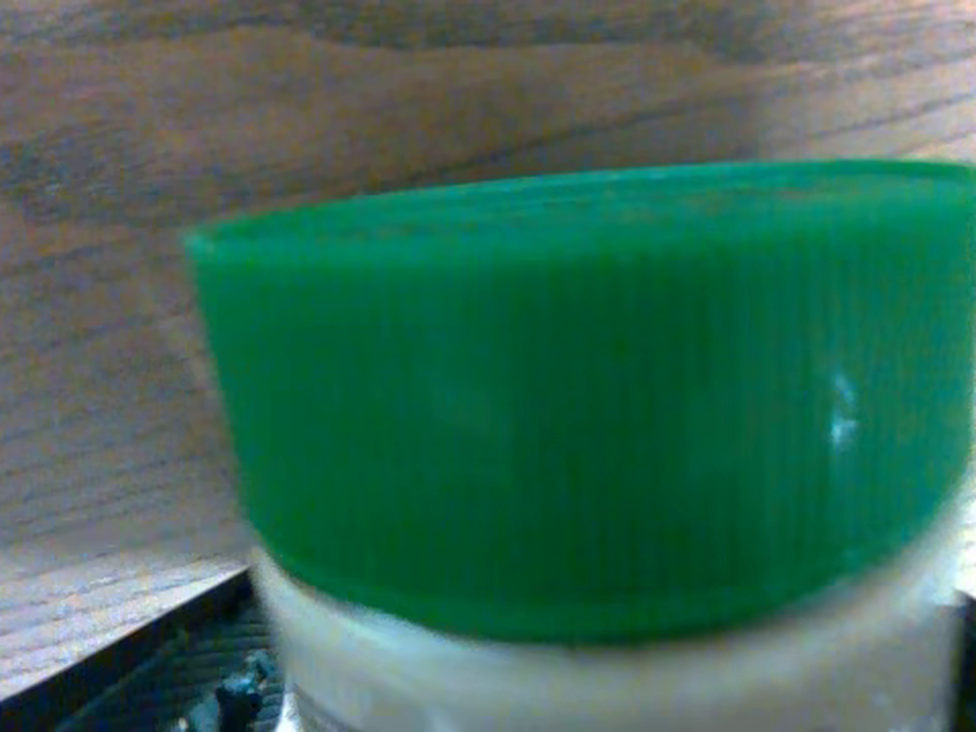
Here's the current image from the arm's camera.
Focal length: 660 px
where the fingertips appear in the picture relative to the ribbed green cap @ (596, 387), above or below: below
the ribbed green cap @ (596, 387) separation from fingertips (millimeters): 33
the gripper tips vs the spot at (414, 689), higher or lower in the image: higher
